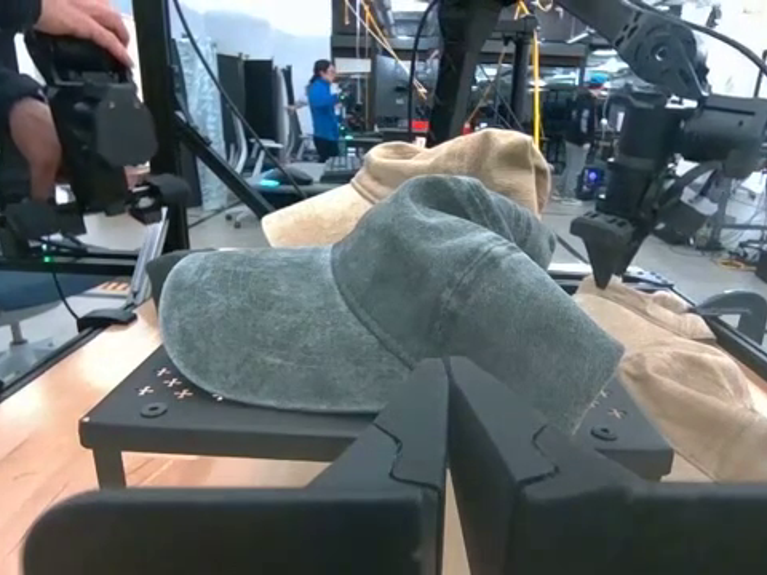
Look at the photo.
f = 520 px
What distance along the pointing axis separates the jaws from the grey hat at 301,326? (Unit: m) 0.098 m.
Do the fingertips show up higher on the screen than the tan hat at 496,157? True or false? False.
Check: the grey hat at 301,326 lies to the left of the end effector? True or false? True.
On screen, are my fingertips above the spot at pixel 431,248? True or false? False.
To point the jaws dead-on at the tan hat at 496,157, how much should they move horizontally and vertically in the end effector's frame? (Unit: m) Right by 0.047 m, up by 0.022 m.
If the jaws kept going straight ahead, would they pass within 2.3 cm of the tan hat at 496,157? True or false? False.
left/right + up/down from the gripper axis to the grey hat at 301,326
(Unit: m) Left by 0.051 m, down by 0.033 m.
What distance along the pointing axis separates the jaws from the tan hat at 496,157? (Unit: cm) 22.0 cm.
